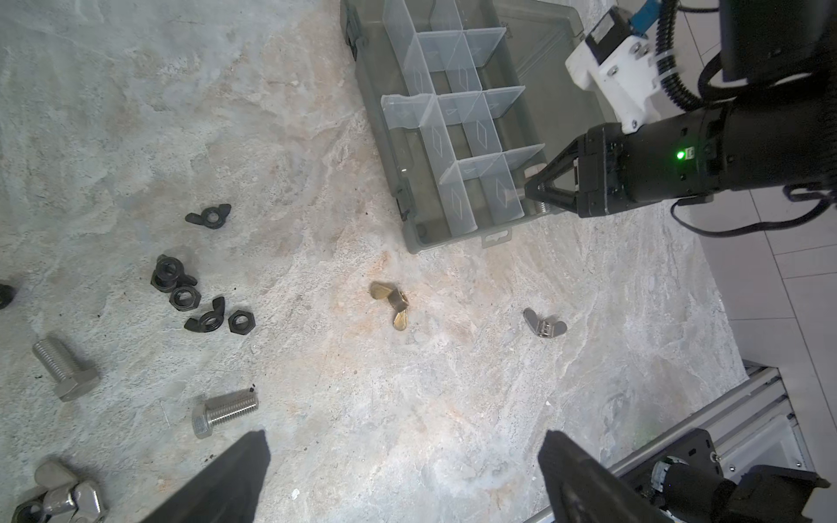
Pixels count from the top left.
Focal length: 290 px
Is the fingertip distance to the brass wing nut at (382, 291) shorter than 0.3 m? (yes/no) Yes
How much lateral travel brings the tool tip in line with the silver screw at (242, 405)? A rough figure will do. 0.15 m to the left
Along the line the hand is pointing, how far ahead of the fingertips does the silver screw at (242, 405) lie? A rough figure will do. 0.13 m
